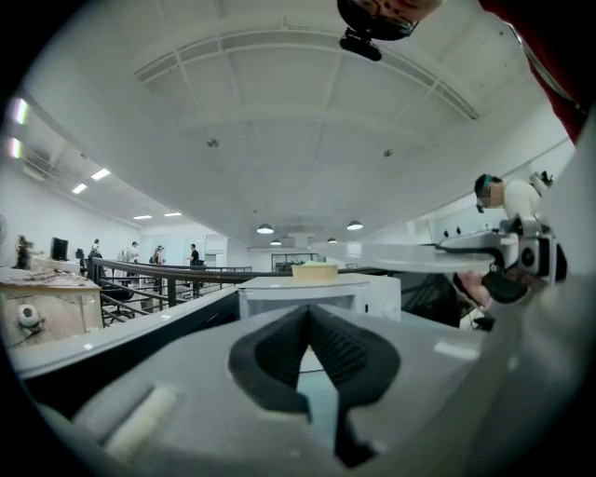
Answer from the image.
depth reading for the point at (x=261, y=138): 8.0 ft
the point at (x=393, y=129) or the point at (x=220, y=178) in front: The point at (x=393, y=129)
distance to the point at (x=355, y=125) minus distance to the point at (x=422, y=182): -1.6 ft
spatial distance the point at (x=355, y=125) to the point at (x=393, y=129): 2.6 ft
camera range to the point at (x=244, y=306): 1.0 ft
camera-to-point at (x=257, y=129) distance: 7.3 ft
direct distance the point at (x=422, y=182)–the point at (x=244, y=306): 13.4 ft
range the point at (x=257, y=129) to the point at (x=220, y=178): 5.6 ft
